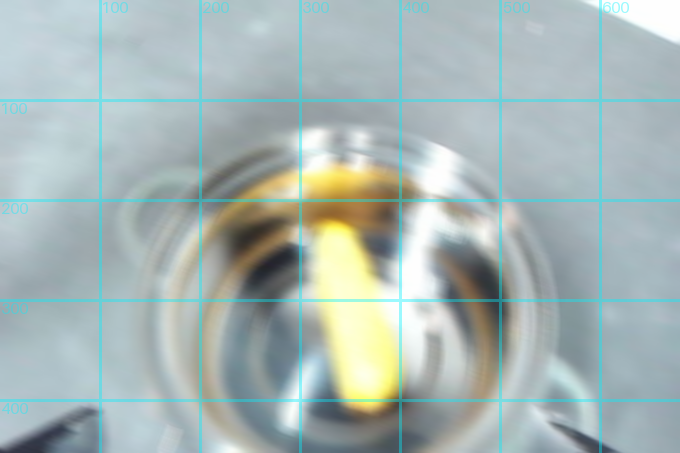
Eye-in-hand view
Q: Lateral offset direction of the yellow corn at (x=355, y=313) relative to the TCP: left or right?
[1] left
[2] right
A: [2] right
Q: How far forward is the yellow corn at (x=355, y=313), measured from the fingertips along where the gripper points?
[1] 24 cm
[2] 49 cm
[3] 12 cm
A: [1] 24 cm
